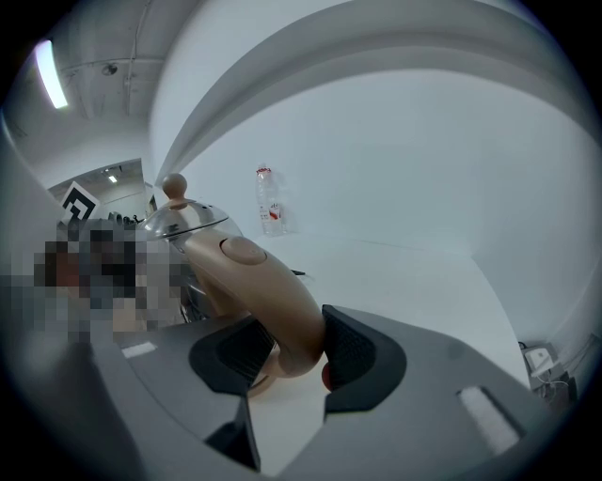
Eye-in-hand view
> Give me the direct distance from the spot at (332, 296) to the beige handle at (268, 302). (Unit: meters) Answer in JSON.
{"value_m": 0.257}
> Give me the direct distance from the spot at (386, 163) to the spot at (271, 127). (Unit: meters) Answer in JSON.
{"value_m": 0.473}
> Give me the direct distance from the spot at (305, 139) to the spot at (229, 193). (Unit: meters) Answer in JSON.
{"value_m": 0.597}
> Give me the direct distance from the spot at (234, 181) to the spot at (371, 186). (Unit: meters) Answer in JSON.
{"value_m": 0.714}
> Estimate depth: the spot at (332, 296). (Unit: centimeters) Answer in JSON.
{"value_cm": 29.4}
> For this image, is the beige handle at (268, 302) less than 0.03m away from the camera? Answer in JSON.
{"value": false}
